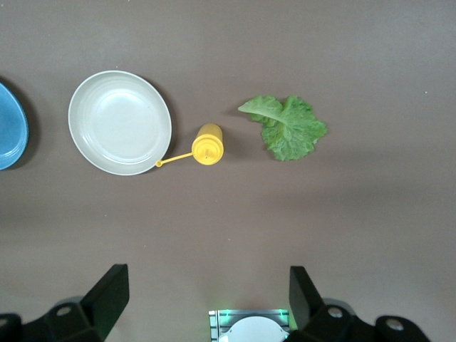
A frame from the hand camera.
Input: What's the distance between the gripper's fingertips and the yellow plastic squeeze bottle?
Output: 259 mm
